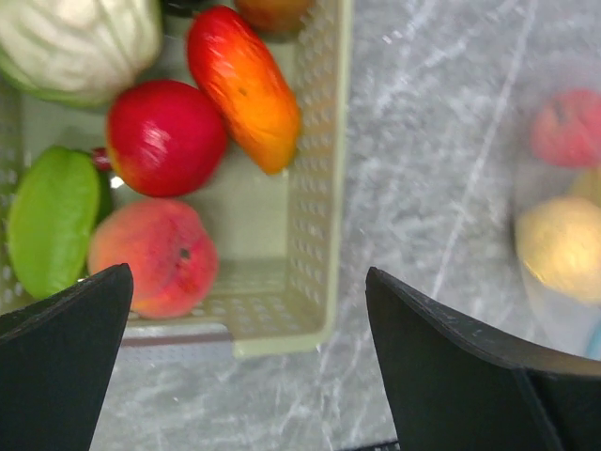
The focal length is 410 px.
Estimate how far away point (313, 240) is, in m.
0.277
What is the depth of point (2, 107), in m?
0.243
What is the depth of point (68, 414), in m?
0.103
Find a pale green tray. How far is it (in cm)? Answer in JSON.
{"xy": [272, 216], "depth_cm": 32.4}
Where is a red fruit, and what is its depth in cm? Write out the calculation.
Location: (167, 135)
Edges: (107, 138), (226, 138)
Size in pixels = 226 - 107 = 119 px
Actual size ≈ 7.2 cm
Depth = focal length · actual size / size in pixels = 410 · 7.2 / 119 = 24.8 cm
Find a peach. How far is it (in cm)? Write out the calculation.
Location: (150, 237)
Edges: (113, 213), (203, 297)
Size in pixels = √((203 - 113)² + (297 - 213)²) = 123 px
Actual size ≈ 7.6 cm
Depth = focal length · actual size / size in pixels = 410 · 7.6 / 123 = 25.3 cm
